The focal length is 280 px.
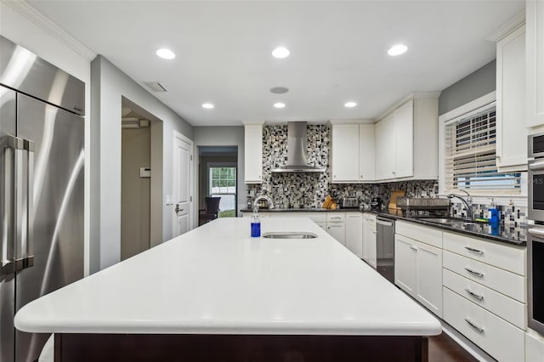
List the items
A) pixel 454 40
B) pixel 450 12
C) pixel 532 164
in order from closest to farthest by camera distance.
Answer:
pixel 532 164, pixel 450 12, pixel 454 40

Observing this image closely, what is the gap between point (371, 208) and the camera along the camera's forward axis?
469 cm

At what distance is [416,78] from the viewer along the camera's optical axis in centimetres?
296

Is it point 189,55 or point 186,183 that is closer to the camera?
point 189,55

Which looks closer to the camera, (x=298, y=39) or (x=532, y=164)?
(x=532, y=164)

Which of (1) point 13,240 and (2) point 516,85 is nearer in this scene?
(1) point 13,240

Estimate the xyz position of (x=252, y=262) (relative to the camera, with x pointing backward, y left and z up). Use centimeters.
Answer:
(-120, 9, -35)

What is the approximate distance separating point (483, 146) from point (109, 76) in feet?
11.9

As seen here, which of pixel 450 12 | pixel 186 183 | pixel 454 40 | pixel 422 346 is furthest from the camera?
pixel 186 183

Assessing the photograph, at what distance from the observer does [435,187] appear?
3.45 meters

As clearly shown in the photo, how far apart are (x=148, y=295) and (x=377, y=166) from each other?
14.4ft

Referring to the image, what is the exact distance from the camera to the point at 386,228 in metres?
3.49

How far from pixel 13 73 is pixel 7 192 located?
2.32 ft

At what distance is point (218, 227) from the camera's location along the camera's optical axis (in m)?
2.36

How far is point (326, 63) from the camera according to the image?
261cm

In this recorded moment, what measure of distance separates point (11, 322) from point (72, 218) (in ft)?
2.46

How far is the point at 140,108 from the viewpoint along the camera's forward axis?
3.26m

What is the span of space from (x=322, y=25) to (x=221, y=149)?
5.05 m

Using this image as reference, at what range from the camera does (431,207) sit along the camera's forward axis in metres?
3.18

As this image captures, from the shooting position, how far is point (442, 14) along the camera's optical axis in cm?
188

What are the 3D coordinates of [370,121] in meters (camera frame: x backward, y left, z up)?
(-4.73, -1.66, 1.00)

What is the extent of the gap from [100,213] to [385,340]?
2494 millimetres

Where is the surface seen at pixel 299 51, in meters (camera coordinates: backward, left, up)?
(-2.38, -0.24, 1.10)
